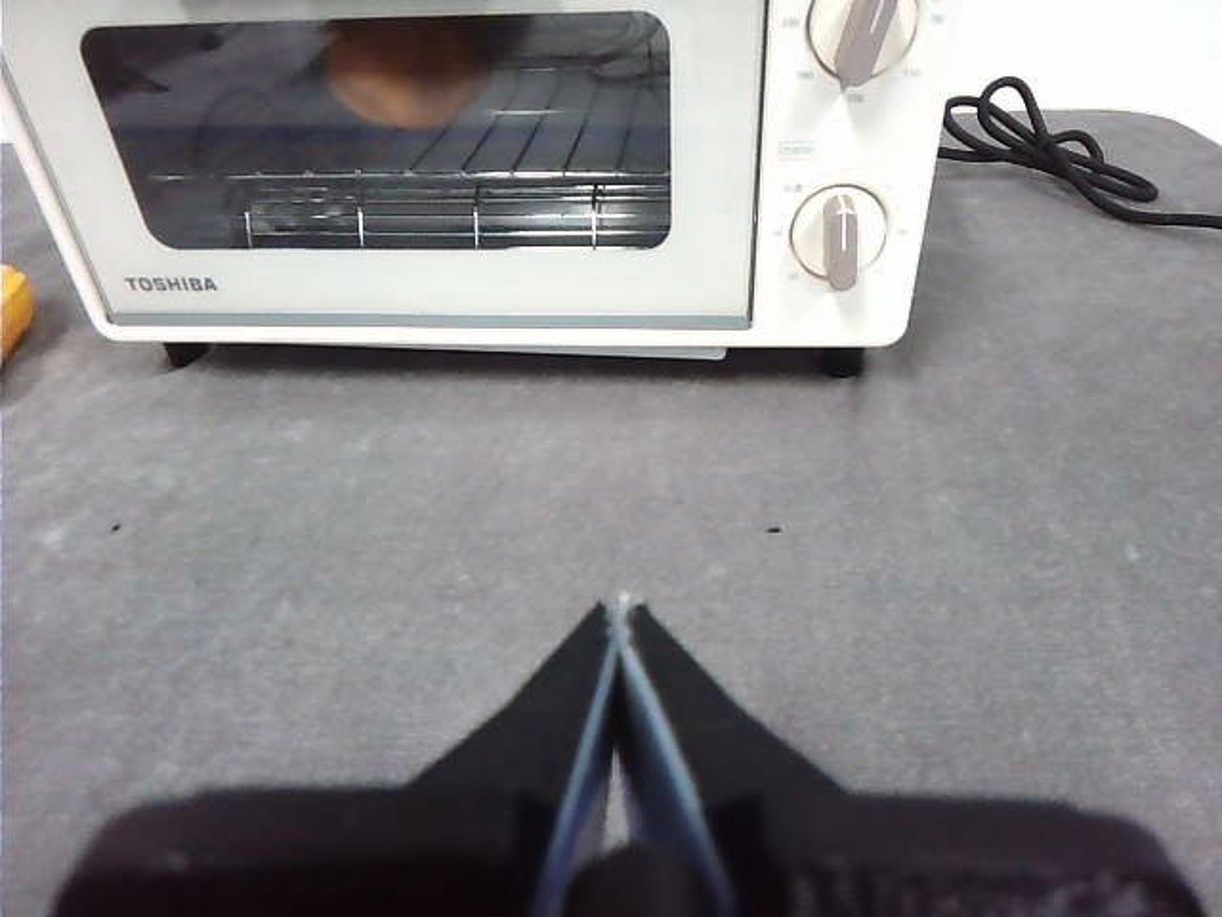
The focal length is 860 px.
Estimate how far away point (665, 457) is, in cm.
35.2
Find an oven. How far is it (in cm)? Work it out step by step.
Location: (736, 172)
Edge pixels: (33, 188), (930, 188)
Apparent size = 930 - 33 = 897 px
Actual size ≈ 35.9 cm
Depth = focal length × actual size / apparent size = 860 × 35.9 / 897 = 34.4 cm
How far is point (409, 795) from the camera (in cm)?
5.7
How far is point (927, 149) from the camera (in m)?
0.315
